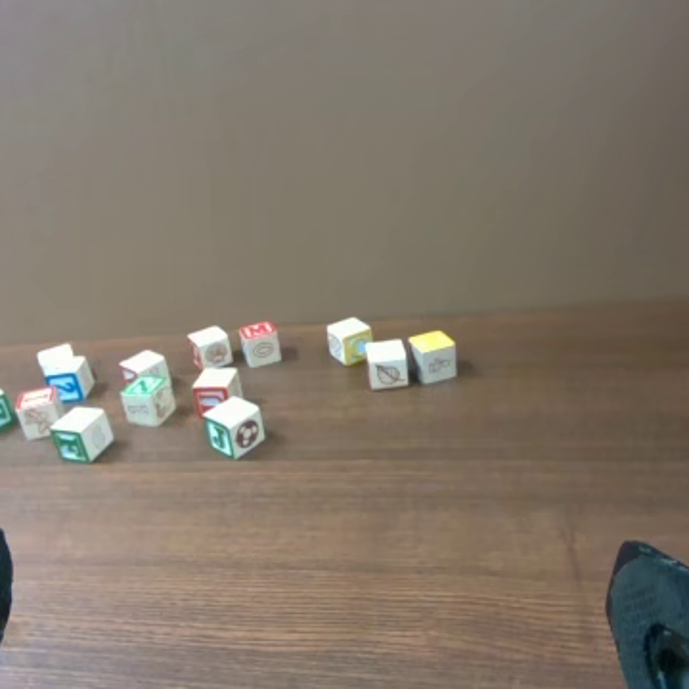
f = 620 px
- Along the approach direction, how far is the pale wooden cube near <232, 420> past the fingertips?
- 308 mm
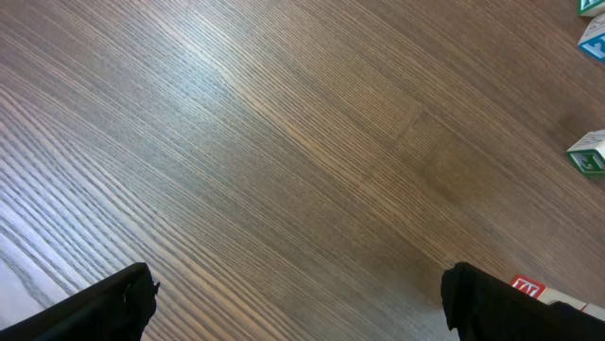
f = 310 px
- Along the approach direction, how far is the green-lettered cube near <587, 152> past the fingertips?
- 181 mm
